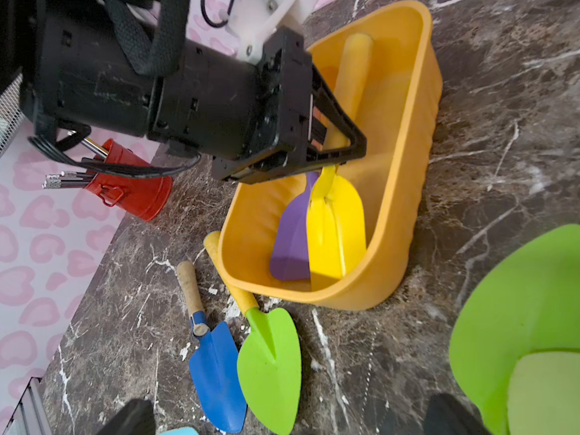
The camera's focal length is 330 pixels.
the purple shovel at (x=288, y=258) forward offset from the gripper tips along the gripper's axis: 20.3 cm
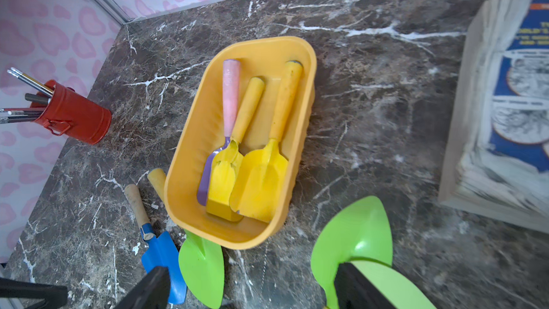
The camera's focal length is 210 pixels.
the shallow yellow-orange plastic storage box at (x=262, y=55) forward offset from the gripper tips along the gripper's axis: 26.3 cm
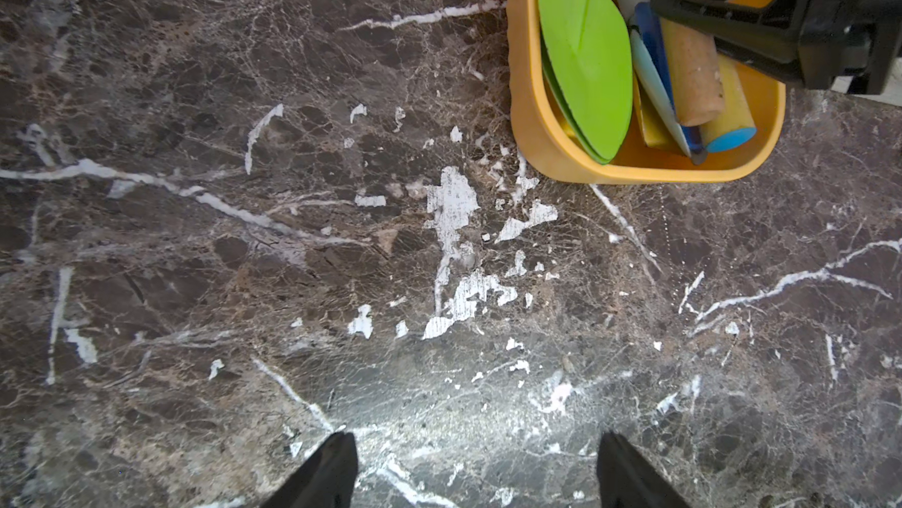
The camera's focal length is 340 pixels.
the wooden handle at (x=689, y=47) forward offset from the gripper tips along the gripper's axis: 14.9 cm
